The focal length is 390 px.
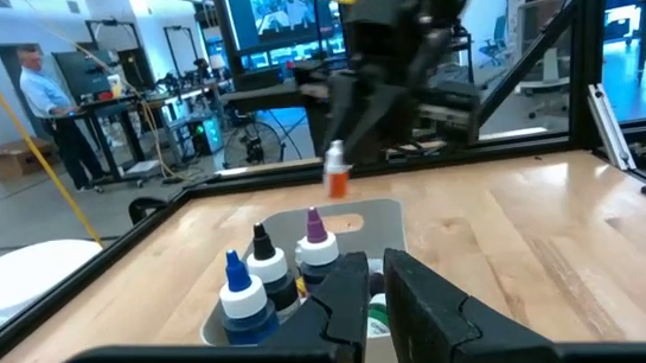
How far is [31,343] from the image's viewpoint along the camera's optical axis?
1.313 ft

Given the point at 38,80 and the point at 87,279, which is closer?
the point at 87,279

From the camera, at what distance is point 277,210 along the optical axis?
2.059 feet

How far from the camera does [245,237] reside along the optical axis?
0.55 metres

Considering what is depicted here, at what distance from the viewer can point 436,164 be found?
68.2 centimetres

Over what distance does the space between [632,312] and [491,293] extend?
103 millimetres

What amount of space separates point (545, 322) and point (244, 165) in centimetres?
327.0

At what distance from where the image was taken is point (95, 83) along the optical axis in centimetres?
404.2

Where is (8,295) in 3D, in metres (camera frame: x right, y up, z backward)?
(-0.842, -0.308, -1.041)

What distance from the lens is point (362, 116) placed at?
338 mm

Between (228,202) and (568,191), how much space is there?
1.787 ft

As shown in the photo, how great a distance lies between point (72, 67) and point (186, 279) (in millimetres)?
4415

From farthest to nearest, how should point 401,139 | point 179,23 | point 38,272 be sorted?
point 179,23 → point 38,272 → point 401,139

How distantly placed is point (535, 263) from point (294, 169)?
49.5cm

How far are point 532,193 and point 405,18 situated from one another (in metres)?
0.34

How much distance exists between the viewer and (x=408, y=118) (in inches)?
12.61

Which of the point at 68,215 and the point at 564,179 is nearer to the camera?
the point at 564,179

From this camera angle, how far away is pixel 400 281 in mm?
86

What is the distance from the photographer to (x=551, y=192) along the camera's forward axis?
50.1 centimetres

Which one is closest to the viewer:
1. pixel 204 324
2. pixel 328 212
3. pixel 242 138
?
pixel 204 324

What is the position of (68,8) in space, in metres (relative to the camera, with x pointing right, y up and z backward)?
(-3.058, 2.070, -4.747)

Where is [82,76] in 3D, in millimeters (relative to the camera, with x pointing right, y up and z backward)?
(-2440, 1063, -3990)
